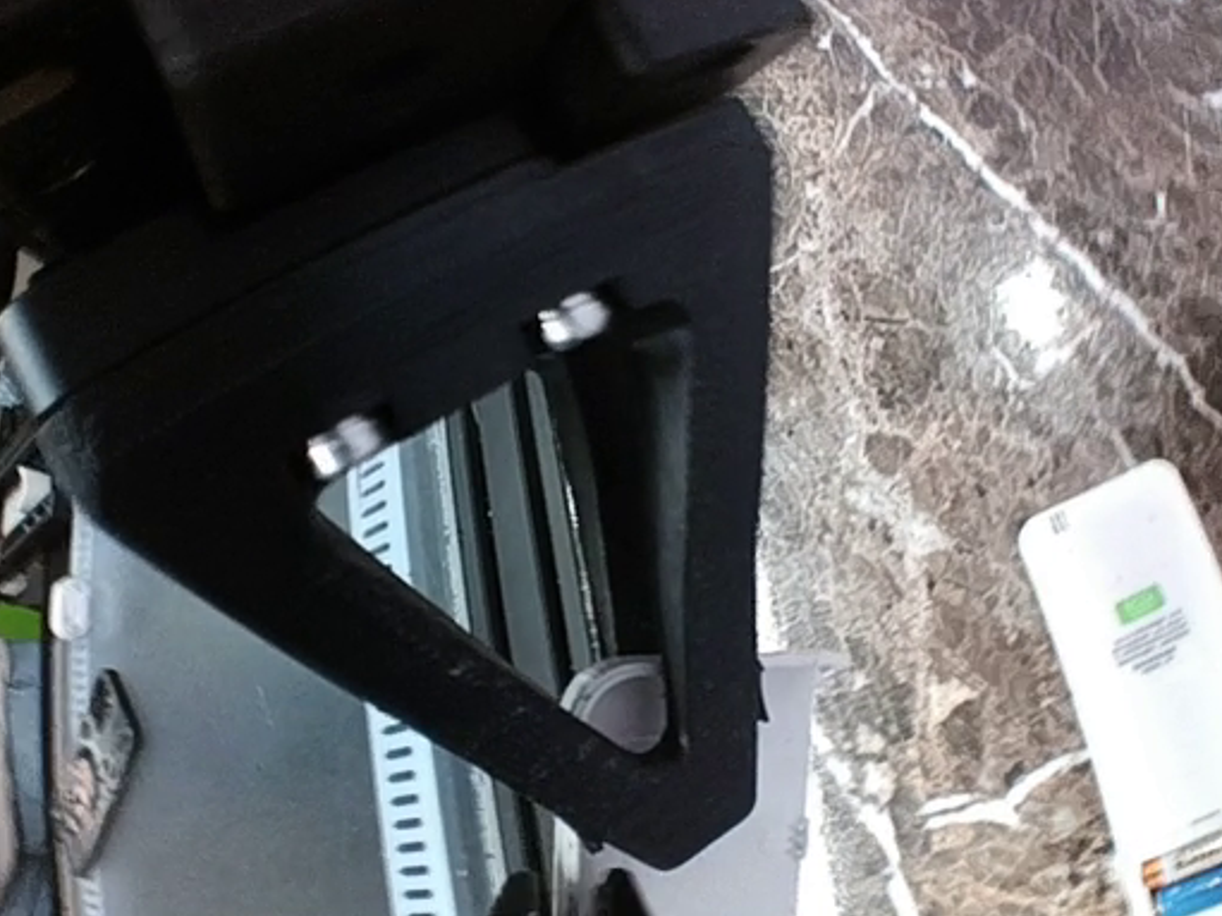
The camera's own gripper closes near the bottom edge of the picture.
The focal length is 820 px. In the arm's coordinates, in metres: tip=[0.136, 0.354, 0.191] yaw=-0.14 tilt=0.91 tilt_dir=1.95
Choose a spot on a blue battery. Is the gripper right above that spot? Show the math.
Blue battery: pixel (1201, 893)
Where the gripper would land: (568, 903)
Gap right in the picture: about 0.103 m
Gap up in the picture: about -0.039 m
Picture right, in the arm's axes = (cos(yaw), sin(yaw)) = (cos(-0.14), sin(-0.14)) = (0.990, -0.140)
Picture up, in the arm's axes = (-sin(yaw), cos(yaw)) = (0.140, 0.990)
Move = gap right * picture right + gap up * picture up = 0.103 * (0.990, -0.140) + (-0.039) * (0.140, 0.990) = (0.097, -0.053) m
New position = tip + move = (0.136, 0.354) + (0.097, -0.053) = (0.233, 0.301) m
Distance to move = sqrt(0.097^2 + (-0.053)^2) = 0.111 m
Lined up (within 0.02 m)? 0.111 >= 0.02, so no
